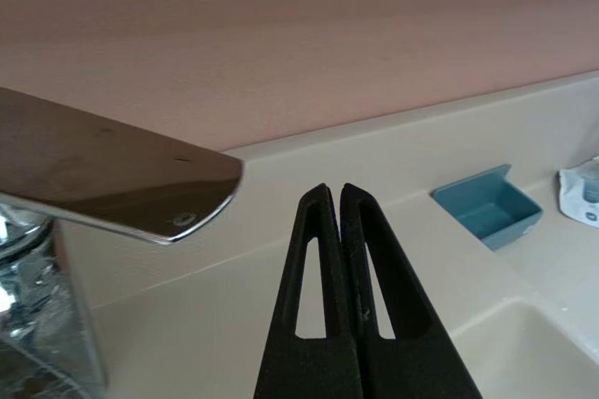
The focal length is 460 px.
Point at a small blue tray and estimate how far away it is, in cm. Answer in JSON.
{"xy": [483, 201], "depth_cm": 45.7}
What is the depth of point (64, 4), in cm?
19.5
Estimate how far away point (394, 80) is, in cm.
32.8
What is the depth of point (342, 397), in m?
0.070
